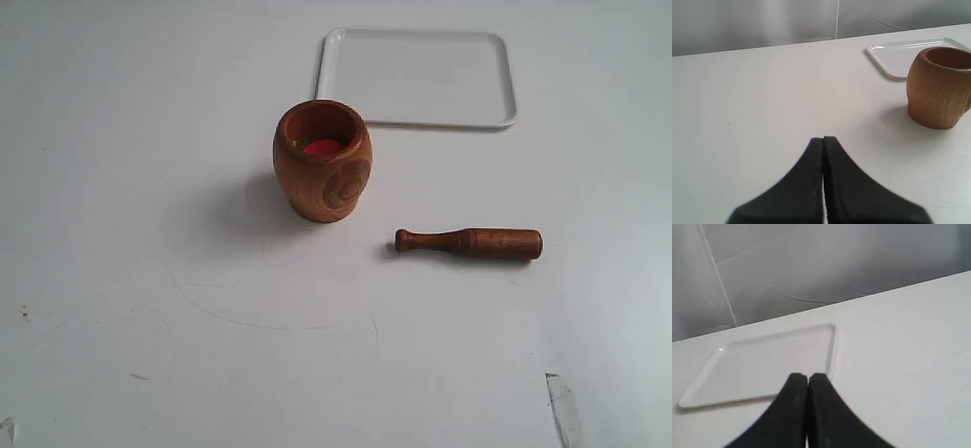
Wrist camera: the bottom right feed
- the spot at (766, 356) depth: 60.3 cm
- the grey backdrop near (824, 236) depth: 75.1 cm
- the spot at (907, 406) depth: 40.7 cm
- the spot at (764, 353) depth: 61.6 cm
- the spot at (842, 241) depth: 75.6 cm
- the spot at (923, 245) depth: 76.3 cm
